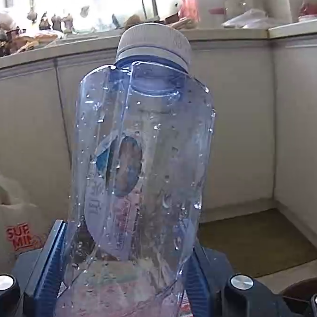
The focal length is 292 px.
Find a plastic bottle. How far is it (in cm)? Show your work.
Position in the image: (134, 206)
Endpoints: (68, 237), (191, 256)
Span in the image = √((191 - 68)² + (256 - 237)²) = 124 px
Actual span ≈ 4.4 cm
Distance = focal length × actual span / span in the image = 292 × 4.4 / 124 = 10.4 cm
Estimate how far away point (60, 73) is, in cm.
95.5
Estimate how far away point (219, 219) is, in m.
1.161
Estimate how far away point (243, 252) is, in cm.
93.4
